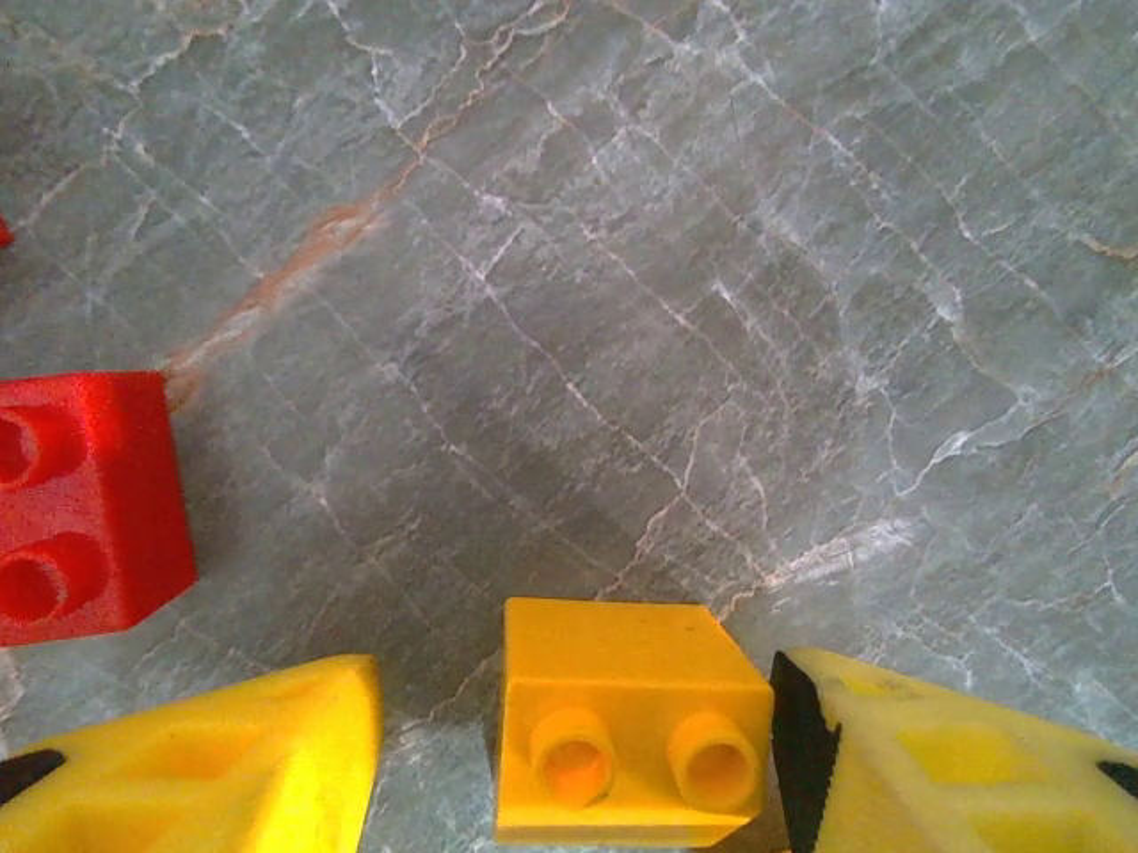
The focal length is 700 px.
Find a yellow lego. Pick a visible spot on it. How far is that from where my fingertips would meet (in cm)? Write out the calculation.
Where the fingertips would meet: pixel (569, 686), depth ~ 9.4 cm
Yellow lego: pixel (626, 720), depth ~ 8.0 cm
Ahead = object depth - fingertip depth = 8.0 - 9.4 = -1.4 cm
Right of the fingertips ~ 0.6 cm
Down from the fingertips ~ -0.1 cm
Total distance = sqrt(ahead**2 + right**2 + down**2) = sqrt((-1.4)**2 + 0.6**2 + (-0.1)**2) = 1.5 cm
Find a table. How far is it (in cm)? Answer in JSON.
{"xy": [712, 267], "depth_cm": 10.4}
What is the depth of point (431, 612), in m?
0.106
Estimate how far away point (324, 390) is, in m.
0.101
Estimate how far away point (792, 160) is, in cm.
10.4
